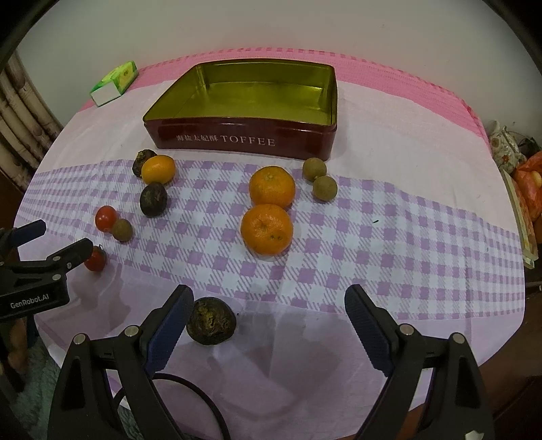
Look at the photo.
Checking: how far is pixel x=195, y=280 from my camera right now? approx. 18 centimetres
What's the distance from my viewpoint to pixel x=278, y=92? approx. 28 centimetres
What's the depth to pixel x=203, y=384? approx. 14 centimetres
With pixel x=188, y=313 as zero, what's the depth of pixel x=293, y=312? approx. 6 centimetres
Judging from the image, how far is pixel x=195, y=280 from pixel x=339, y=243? approx. 13 centimetres
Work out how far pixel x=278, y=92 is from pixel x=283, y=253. approx. 26 centimetres
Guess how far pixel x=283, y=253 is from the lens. approx. 18 centimetres
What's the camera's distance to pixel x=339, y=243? approx. 18 centimetres
